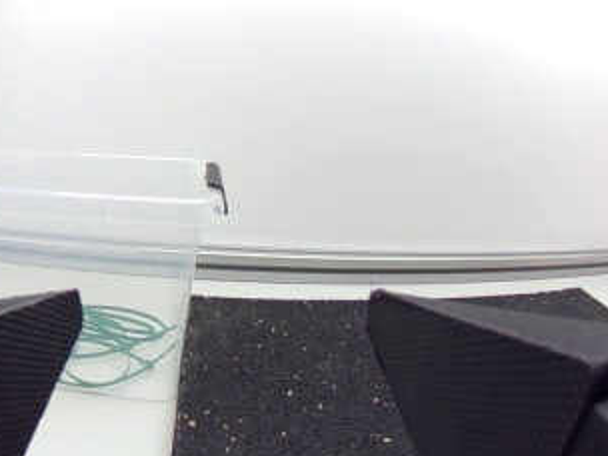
What distance is the point at x=487, y=9 from the camera at, in centimeters? 61.8 centimetres
What distance is the point at x=427, y=265 from the camera at, in centimeters? 66.8 centimetres
What distance is the point at x=81, y=401 from the camera at, in centimeters? 31.5 centimetres
What distance is the point at x=433, y=175 from the camera at, in centimeters? 67.6 centimetres
What distance is the point at x=503, y=85 from the camera at, in centimeters? 66.0 centimetres
What distance is the point at x=215, y=205 from the camera at, in centimeters? 29.1 centimetres
